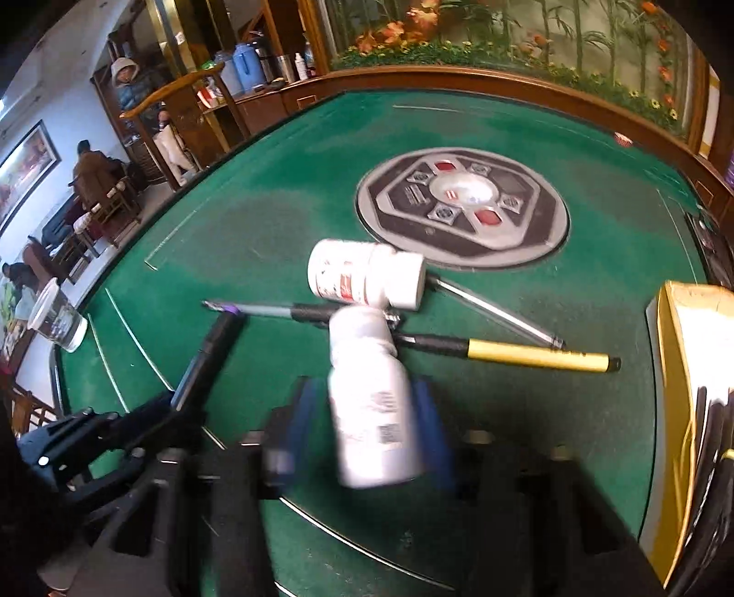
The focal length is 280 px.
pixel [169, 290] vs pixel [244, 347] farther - Pixel [169, 290]
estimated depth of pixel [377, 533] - 4 inches
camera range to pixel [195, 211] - 12 inches
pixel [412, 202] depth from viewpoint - 9 inches
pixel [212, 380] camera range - 6 inches
